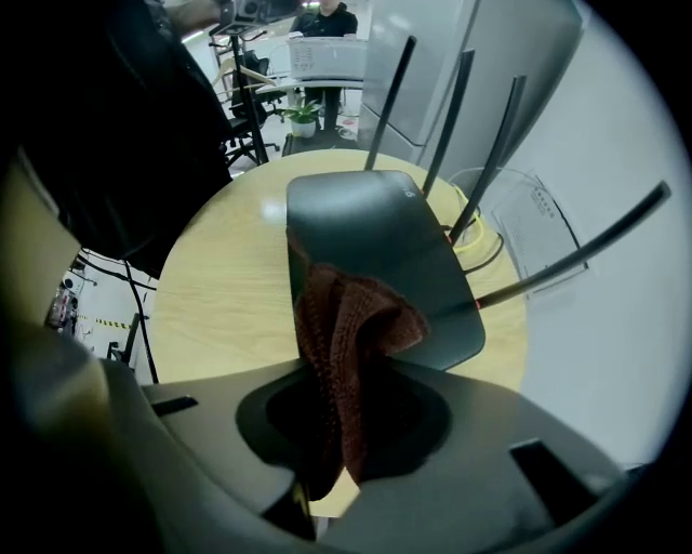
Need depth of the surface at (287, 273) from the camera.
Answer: 18.8 centimetres.
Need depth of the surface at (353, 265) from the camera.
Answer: 15.6 centimetres.
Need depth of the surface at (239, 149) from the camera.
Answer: 122.1 centimetres.
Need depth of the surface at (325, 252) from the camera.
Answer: 15.9 centimetres.
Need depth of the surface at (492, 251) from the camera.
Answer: 23.0 centimetres.
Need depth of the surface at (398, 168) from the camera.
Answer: 29.5 centimetres.
